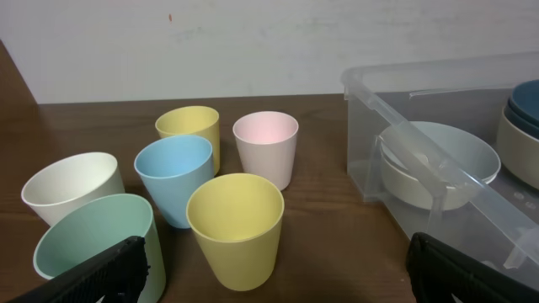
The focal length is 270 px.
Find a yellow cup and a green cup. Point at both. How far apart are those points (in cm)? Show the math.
Yellow cup: pixel (237, 203), depth ≈ 25.3 cm
Green cup: pixel (114, 218), depth ≈ 23.3 cm
Offset across the image ≈ 10.3 cm
Depth offset = 25.3 - 23.3 = 2.0 cm
Straight-line distance = sqrt(offset across the image^2 + depth offset^2) = sqrt(10.3^2 + 2.0^2) = 10.5 cm
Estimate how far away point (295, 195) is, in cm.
34.0
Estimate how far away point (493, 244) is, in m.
0.152
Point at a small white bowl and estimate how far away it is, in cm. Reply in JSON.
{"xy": [468, 150], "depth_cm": 30.4}
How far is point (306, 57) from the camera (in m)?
0.546
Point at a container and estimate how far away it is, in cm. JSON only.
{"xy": [451, 93], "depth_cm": 34.6}
